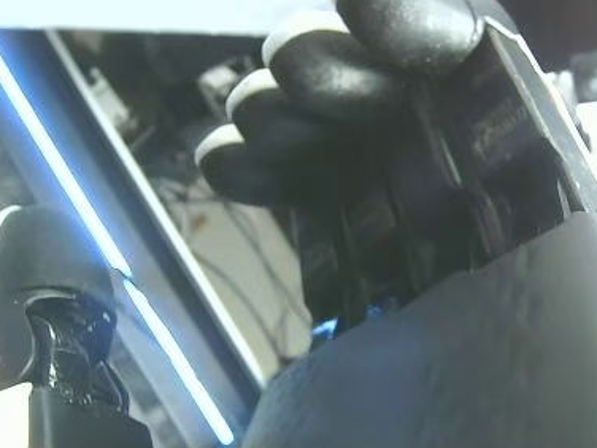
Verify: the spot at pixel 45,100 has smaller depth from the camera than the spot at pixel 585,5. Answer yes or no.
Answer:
yes
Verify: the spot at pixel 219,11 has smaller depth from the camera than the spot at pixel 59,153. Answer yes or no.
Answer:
yes
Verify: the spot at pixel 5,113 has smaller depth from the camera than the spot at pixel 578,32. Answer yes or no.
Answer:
yes
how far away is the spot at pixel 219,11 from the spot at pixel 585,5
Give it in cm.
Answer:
73.2
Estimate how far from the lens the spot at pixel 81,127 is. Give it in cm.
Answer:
56.6
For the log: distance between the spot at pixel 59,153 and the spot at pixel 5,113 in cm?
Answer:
5.5
